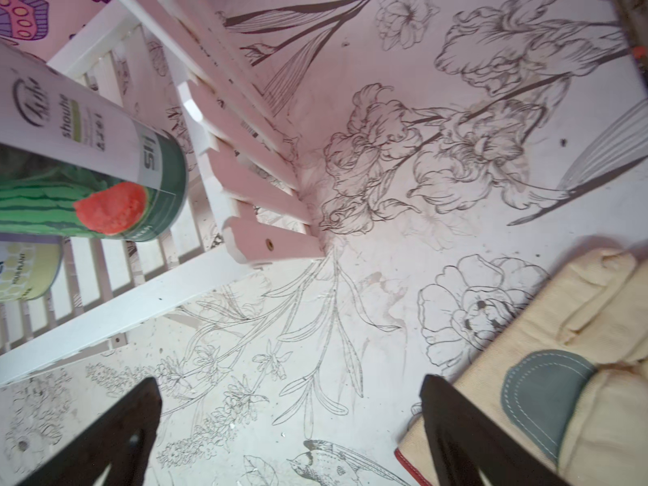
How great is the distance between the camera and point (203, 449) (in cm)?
30.1

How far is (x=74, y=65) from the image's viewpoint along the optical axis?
0.19 metres

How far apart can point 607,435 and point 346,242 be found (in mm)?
223

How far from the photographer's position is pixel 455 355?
0.827 feet

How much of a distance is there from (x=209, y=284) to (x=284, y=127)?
0.677 feet

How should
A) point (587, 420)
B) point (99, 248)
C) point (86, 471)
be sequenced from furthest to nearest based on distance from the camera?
1. point (587, 420)
2. point (99, 248)
3. point (86, 471)

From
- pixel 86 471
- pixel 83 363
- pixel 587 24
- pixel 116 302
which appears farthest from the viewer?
pixel 83 363

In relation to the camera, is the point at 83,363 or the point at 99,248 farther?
the point at 83,363

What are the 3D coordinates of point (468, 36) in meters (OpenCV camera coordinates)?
(0.127, -0.173, 0.260)

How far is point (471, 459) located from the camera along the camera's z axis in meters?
0.08

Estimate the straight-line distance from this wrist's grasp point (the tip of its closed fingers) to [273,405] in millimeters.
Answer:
224

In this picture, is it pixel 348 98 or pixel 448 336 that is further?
pixel 348 98

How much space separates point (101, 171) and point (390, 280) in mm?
233

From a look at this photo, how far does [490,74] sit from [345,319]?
0.24 meters

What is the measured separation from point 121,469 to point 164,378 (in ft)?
0.96

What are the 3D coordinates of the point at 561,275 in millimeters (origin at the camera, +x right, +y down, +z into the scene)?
(177, 23, 230)

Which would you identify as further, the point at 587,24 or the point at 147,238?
the point at 587,24

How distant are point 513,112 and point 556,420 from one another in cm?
22.7

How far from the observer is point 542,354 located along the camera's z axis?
0.23 m

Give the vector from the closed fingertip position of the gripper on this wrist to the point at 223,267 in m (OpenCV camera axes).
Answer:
(-0.044, -0.037, 0.049)

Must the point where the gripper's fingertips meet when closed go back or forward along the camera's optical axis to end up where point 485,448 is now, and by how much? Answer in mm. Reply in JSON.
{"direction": "back", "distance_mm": 23}

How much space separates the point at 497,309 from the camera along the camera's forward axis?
247 mm

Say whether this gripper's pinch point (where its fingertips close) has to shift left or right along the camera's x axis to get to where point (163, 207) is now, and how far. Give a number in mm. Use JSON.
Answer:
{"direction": "left", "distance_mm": 91}

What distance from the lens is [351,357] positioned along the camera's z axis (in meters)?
0.27

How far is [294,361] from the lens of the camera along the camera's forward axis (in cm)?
28.2

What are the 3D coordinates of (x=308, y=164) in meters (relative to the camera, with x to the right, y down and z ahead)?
(-0.018, -0.078, 0.289)

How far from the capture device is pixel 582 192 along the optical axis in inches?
9.37
